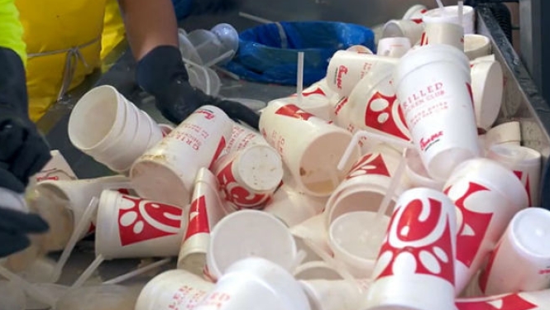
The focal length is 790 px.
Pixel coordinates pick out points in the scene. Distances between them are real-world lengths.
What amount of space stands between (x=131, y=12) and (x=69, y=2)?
6.3 inches

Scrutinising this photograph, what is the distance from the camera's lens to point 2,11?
143 cm

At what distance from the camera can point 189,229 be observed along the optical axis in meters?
1.15

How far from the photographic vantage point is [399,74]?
116 centimetres

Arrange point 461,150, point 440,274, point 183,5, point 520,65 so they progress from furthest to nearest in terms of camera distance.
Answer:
point 183,5 > point 520,65 > point 461,150 > point 440,274

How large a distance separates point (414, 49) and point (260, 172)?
0.98ft

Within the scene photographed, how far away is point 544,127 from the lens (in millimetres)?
1163

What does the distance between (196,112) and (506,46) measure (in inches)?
25.4

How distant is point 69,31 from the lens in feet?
6.74

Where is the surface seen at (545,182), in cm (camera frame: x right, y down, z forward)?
(36, 4, 105)

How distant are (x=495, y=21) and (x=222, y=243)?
3.60 feet

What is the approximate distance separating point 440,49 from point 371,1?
160cm

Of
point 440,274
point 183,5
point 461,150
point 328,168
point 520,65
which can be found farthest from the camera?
point 183,5

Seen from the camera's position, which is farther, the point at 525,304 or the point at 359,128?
the point at 359,128

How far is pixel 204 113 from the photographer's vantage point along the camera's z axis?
1369mm

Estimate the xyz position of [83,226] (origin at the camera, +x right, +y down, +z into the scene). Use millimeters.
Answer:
(-300, 113, 1236)

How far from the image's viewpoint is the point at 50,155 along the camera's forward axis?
1.21m

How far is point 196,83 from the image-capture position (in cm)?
212

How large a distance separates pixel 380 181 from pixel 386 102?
0.60 ft

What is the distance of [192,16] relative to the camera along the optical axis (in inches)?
107

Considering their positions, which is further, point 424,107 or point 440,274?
point 424,107

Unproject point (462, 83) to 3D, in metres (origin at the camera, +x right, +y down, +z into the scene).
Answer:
(0.26, -0.10, 1.11)

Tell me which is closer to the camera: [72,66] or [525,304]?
[525,304]
